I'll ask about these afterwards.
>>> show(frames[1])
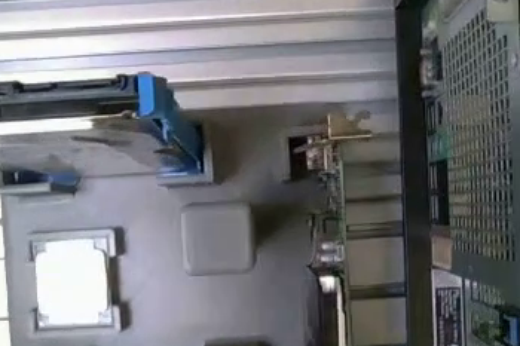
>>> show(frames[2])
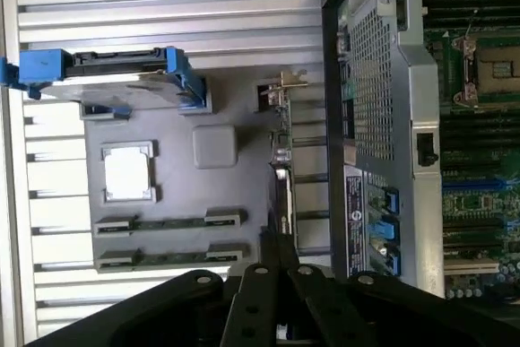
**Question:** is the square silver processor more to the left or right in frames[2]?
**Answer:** left

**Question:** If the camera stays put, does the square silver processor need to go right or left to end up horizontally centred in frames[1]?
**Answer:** right

